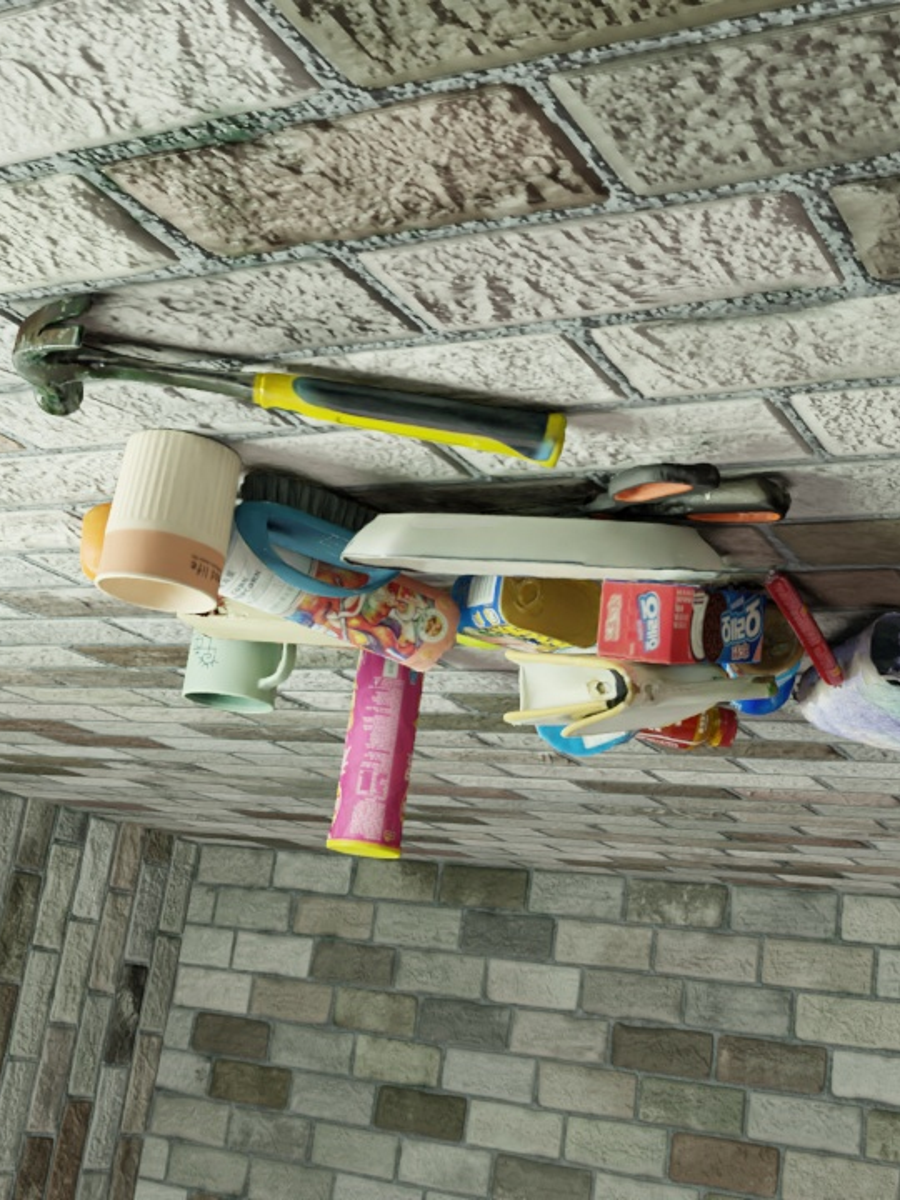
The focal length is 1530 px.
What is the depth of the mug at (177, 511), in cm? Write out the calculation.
Opposite edges: (186, 431), (151, 609)
Real size ≈ 12.5 cm
Size in the image = √((186 − 151)² + (609 − 431)²) = 181 px
Distance = focal length × real size ÷ size in the image = 1530 × 12.5 ÷ 181 = 105.7 cm
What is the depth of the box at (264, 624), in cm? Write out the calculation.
Opposite edges: (191, 628), (346, 642)
Real size ≈ 13.2 cm
Size in the image = √((346 − 191)² + (642 − 628)²) = 156 px
Distance = focal length × real size ÷ size in the image = 1530 × 13.2 ÷ 156 = 129.5 cm
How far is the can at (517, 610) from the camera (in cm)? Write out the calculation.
Opposite edges: (451, 594), (600, 602)
Real size ≈ 12.0 cm
Size in the image = √((600 − 451)² + (602 − 594)²) = 149 px
Distance = focal length × real size ÷ size in the image = 1530 × 12.0 ÷ 149 = 123.2 cm
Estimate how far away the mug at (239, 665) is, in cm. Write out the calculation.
Opposite edges: (185, 660), (290, 677)
Real size ≈ 9.5 cm
Size in the image = √((290 − 185)² + (677 − 660)²) = 106 px
Distance = focal length × real size ÷ size in the image = 1530 × 9.5 ÷ 106 = 137.1 cm
